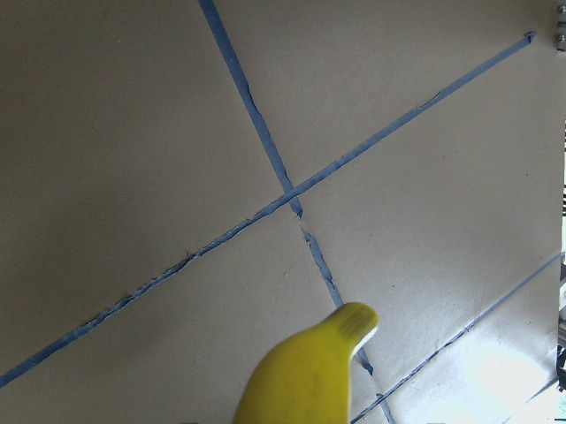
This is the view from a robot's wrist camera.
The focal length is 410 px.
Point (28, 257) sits 30.5 cm from the camera.
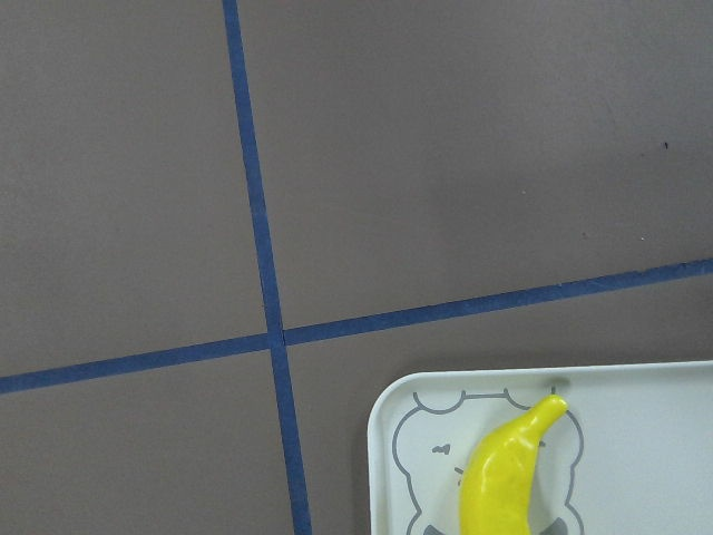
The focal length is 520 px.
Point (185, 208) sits 33.3 cm from the camera.
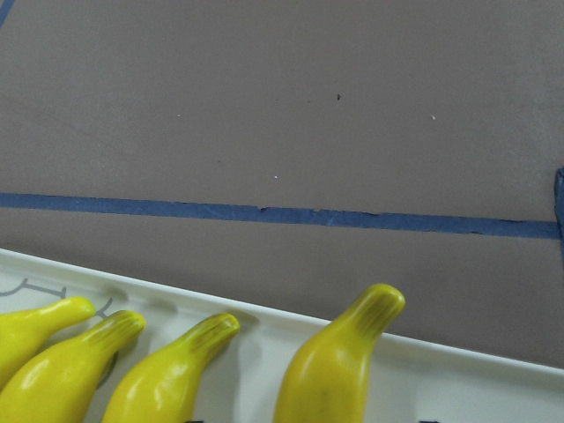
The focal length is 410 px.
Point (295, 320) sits 20.5 cm from the camera.
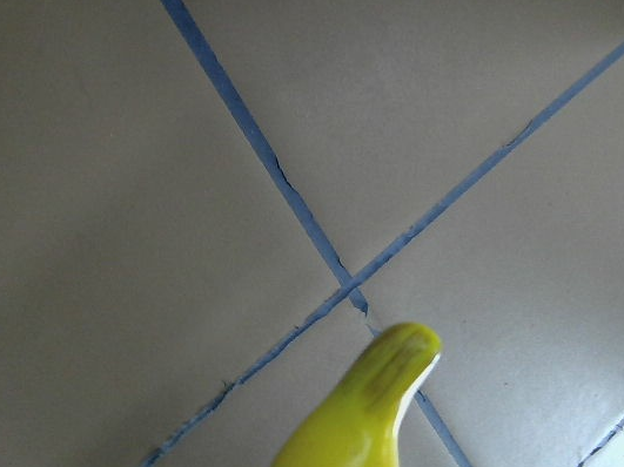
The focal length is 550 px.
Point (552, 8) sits 41.2 cm from the camera.
